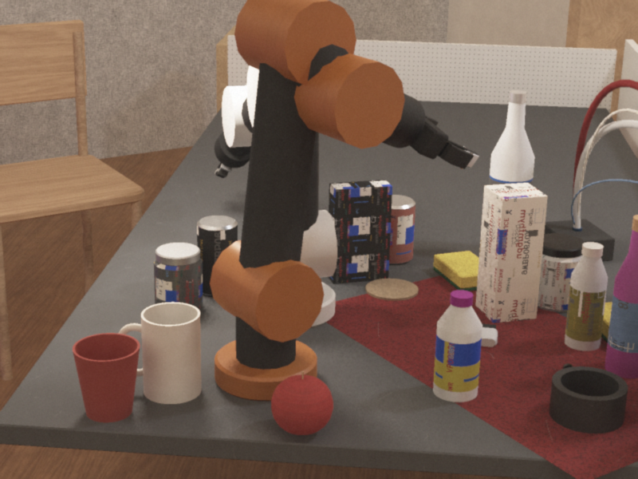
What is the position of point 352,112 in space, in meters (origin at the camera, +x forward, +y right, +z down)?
(1.419, 0.041, -0.155)

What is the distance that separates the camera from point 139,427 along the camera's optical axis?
1.491 metres

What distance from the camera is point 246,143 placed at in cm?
203.1

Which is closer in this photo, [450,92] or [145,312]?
[145,312]

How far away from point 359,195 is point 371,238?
80mm

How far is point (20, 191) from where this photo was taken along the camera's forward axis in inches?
119.98

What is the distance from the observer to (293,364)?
5.226ft

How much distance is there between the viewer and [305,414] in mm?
1442

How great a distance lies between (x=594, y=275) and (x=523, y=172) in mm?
372

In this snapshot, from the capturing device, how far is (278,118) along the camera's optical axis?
147.6 centimetres

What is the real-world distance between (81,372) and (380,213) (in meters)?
0.653

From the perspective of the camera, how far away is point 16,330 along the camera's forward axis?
3.321 meters

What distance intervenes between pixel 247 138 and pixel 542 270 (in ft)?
1.828

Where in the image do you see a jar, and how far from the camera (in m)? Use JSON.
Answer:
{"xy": [179, 275], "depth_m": 1.794}

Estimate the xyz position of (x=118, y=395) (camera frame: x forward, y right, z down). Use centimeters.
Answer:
(148.7, -25.7, 20.0)

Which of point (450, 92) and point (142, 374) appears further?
point (450, 92)

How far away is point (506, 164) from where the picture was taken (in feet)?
6.637
